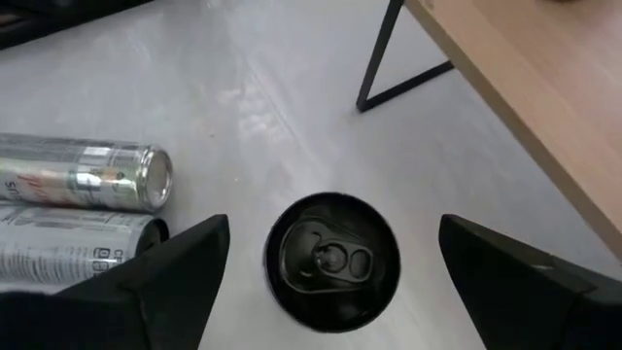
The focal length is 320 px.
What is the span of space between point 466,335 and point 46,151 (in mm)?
365

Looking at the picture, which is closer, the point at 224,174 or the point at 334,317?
the point at 334,317

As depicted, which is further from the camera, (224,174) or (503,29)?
(224,174)

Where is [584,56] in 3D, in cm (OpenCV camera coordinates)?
(15.2, -6.5, 17.4)

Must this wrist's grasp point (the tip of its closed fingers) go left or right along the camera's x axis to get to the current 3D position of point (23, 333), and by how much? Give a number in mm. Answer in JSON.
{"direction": "left", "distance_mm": 44}

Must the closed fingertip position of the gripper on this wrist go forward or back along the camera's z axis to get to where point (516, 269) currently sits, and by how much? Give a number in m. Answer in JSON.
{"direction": "back", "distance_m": 0.034}

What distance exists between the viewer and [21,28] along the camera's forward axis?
333 mm

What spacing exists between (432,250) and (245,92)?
0.784ft

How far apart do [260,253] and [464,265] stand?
0.669ft

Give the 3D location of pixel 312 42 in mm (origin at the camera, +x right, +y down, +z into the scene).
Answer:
(2, -148, 355)

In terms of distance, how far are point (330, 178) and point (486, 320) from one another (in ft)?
0.716

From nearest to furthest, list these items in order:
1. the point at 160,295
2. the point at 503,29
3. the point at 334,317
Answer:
the point at 160,295, the point at 334,317, the point at 503,29

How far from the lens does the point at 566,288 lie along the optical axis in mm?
62

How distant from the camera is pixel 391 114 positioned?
1.073ft

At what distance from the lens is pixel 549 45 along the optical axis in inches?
6.92

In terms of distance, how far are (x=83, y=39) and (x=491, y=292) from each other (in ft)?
1.437

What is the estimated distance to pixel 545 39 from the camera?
177 millimetres

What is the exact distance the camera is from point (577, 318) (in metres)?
0.061

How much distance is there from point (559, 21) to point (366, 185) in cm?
17.9

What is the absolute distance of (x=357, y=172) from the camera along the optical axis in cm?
30.4

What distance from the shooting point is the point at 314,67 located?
34.3 centimetres

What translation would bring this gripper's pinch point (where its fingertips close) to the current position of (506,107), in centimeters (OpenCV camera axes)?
(9.4, -5.4, 5.7)

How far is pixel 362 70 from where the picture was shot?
13.52 inches

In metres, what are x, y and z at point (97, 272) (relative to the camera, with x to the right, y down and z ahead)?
(-0.145, 0.068, 0.214)

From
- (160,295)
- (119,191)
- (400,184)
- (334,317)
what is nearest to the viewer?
(160,295)

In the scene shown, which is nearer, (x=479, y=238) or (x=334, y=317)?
(x=479, y=238)

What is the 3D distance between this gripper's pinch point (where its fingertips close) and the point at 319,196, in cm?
3.0
